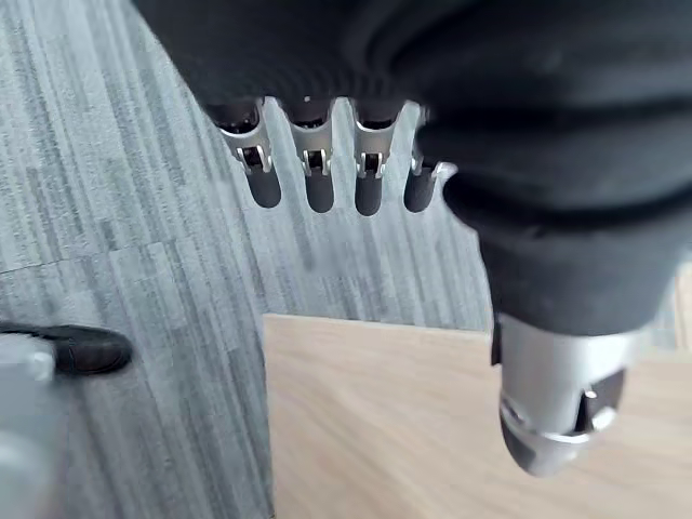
### Please tell me whether the surface at <460, 288> or the surface at <331, 329> is farther from the camera.
The surface at <460, 288>

### How long would a straight line from the surface at <287, 449> to the surface at <264, 469> be? I need it in cm.
15 cm

### Tell me how far into the scene the surface at <287, 449> sits, measured from the camera. I need it in cm.
54 cm

### I want to know how far the surface at <652, 283> is from the camera. I need it in cm.
4 cm

